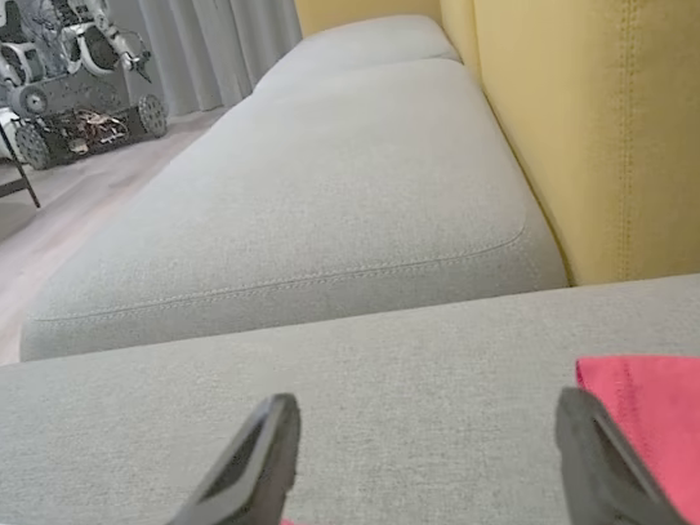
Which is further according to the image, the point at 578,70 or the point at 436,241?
the point at 436,241

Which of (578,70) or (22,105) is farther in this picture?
(22,105)

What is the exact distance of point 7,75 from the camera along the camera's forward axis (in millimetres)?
3476

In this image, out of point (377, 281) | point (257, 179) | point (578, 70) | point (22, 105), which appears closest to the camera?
point (578, 70)

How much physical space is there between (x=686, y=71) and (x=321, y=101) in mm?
781

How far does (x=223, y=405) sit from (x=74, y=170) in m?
2.94

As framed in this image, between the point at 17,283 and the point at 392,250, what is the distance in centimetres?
153.9

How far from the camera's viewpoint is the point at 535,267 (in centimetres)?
59.5

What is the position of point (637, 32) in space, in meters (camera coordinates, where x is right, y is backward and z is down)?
(0.203, -0.455, -0.162)

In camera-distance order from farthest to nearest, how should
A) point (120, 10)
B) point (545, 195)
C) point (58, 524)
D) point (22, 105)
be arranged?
point (120, 10) > point (22, 105) > point (545, 195) > point (58, 524)

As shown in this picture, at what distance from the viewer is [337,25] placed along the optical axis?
9.357 ft

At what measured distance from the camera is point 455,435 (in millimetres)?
276

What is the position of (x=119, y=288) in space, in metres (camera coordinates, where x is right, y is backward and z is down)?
(-0.224, -0.650, 0.027)

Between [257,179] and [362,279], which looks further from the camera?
[257,179]

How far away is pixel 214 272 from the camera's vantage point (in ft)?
2.07

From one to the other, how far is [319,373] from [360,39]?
1.98 m

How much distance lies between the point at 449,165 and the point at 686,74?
32.6 cm

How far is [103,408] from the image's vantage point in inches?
14.86

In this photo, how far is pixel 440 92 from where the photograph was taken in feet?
3.68

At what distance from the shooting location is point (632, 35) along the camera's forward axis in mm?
458

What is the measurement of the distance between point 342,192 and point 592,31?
303mm

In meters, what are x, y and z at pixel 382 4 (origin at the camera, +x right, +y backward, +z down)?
(0.140, -2.751, -1.033)

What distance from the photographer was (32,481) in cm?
31.8
